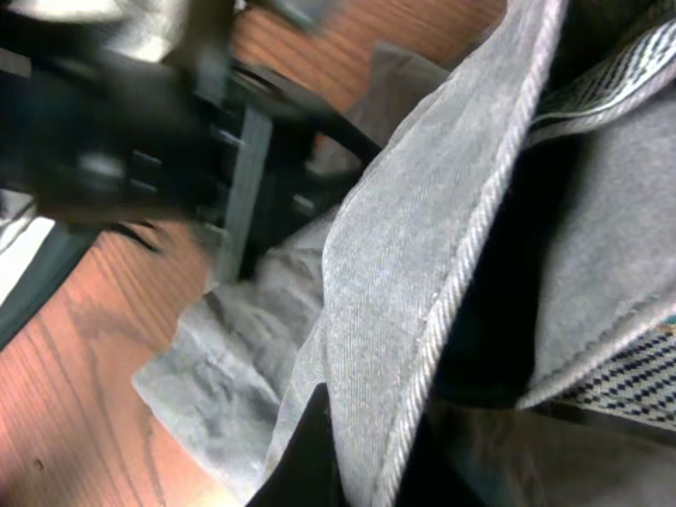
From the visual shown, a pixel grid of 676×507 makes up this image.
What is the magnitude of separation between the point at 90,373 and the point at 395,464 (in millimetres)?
355

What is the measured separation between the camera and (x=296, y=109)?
149mm

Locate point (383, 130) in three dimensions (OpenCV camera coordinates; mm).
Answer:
(29, -77, 284)

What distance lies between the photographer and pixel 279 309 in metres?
0.293

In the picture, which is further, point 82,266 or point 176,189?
point 82,266

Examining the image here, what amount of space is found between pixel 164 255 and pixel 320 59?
0.600 feet

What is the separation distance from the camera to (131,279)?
0.356 m

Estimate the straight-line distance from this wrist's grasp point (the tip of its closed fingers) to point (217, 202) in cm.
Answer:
9.7

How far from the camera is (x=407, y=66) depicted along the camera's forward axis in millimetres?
287

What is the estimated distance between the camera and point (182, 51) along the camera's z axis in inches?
6.32

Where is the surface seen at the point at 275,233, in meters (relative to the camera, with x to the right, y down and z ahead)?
(-0.024, -0.008, 0.179)

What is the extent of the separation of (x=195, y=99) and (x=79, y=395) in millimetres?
296

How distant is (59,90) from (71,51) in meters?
0.015

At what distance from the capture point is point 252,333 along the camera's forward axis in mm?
298

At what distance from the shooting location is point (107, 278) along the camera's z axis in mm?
368

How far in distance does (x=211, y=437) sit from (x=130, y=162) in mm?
208

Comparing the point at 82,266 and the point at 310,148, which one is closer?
the point at 310,148

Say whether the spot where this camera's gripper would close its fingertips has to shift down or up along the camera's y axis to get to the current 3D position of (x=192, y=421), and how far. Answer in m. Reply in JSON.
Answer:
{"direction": "down", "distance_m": 0.075}

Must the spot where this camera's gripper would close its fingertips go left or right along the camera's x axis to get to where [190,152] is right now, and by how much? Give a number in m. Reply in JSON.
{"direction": "left", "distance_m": 0.052}

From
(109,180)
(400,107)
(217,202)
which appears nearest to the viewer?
(109,180)

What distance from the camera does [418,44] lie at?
0.290m

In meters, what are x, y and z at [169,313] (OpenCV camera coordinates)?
(-0.119, 0.043, 0.332)

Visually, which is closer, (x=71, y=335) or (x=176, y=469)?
(x=176, y=469)

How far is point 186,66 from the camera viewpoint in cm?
15.9

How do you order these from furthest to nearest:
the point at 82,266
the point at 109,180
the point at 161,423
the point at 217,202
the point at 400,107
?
1. the point at 82,266
2. the point at 161,423
3. the point at 400,107
4. the point at 217,202
5. the point at 109,180

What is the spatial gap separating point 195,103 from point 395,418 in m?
0.125

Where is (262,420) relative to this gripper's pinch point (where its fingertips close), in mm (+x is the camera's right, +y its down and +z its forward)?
(-50, 67, 184)
